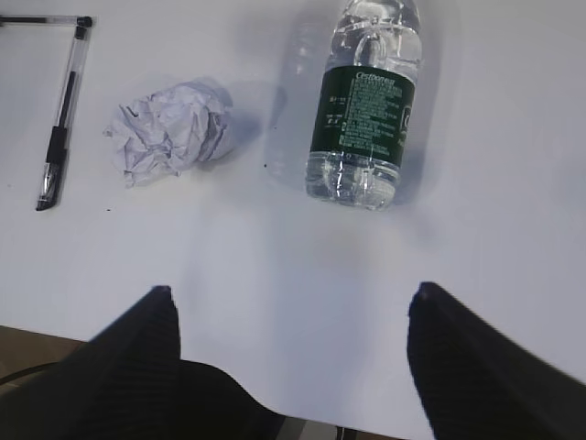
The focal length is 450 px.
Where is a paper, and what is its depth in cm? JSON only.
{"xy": [170, 133], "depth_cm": 28.9}
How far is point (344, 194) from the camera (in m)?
0.271
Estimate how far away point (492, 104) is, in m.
0.312
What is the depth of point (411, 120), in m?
0.320
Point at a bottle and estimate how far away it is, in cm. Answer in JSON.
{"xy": [366, 110], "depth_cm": 26.8}
